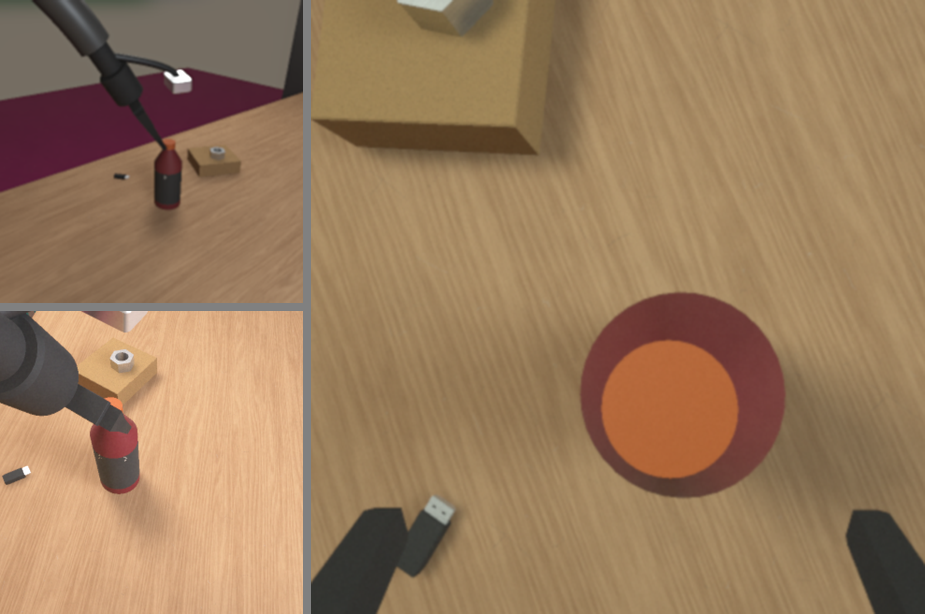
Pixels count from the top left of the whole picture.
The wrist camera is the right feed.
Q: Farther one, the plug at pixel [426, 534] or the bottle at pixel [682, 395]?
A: The plug
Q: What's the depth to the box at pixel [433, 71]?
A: 27.2 centimeters
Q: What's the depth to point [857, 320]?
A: 26.4 centimeters
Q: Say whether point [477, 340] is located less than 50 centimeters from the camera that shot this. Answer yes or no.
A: Yes
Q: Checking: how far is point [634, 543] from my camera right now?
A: 27.2 centimeters
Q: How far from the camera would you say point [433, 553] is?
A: 28.9 centimeters
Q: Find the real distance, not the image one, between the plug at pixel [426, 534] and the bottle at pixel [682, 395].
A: 22.3 centimeters
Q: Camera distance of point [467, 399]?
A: 29.4 centimeters
